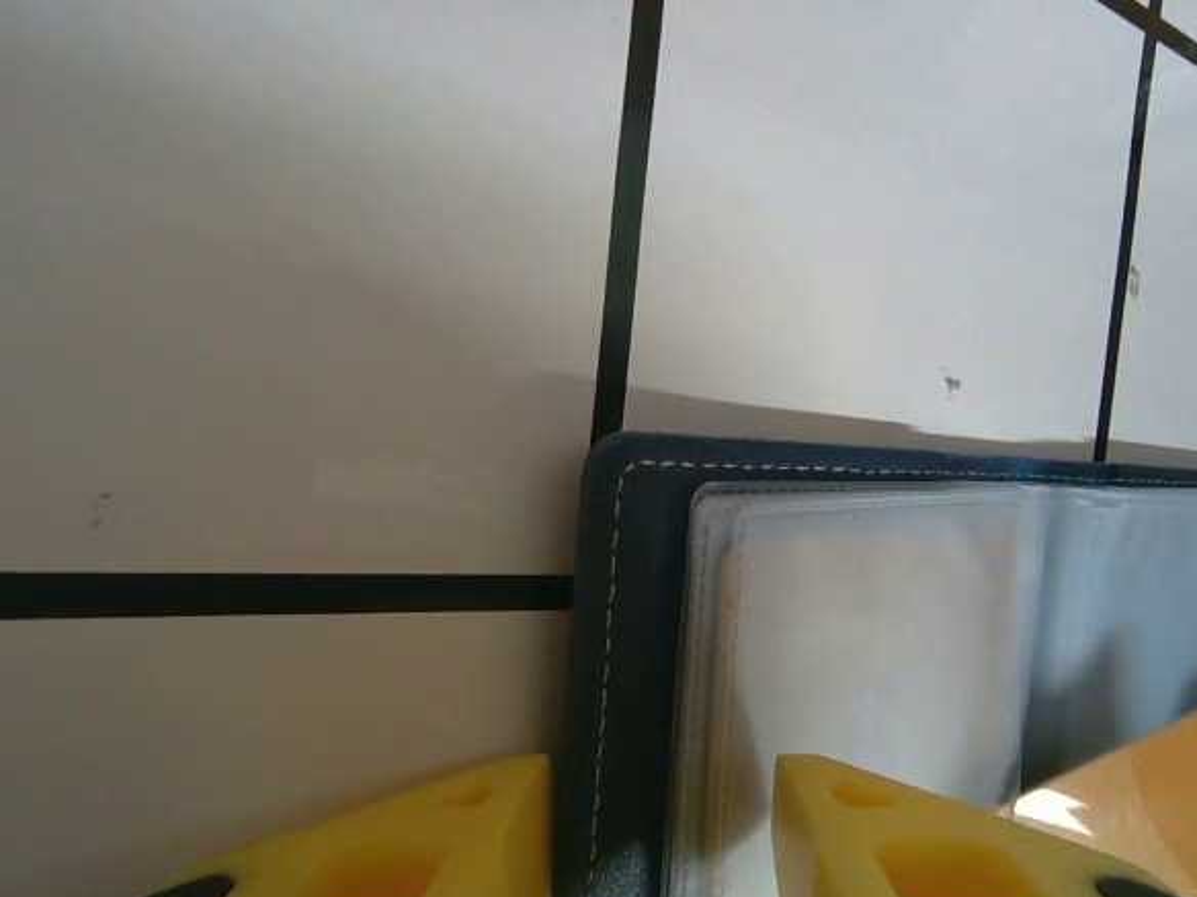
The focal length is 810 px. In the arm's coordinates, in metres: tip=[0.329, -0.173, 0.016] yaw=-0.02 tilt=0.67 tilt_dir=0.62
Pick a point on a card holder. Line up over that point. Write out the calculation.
Card holder: pixel (882, 615)
Spot straight below the gripper: (664, 791)
Error right in the image ≈ 0.031 m
Error up in the image ≈ 0.018 m
Image right, in the arm's axes = (cos(yaw), sin(yaw)) = (cos(-0.02), sin(-0.02)) = (1.000, -0.020)
Image up, in the arm's axes = (-sin(yaw), cos(yaw)) = (0.020, 1.000)
Move = error right × image right + error up × image up = 0.031 × (1.000, -0.020) + 0.018 × (0.020, 1.000) = (0.031, 0.017) m
New position = tip + move = (0.329, -0.173) + (0.031, 0.017) = (0.360, -0.156) m
Length of the move = √(0.031² + 0.017²) = 0.035 m
Already lined up (within 0.02 m)? 0.035 ≥ 0.02, so no
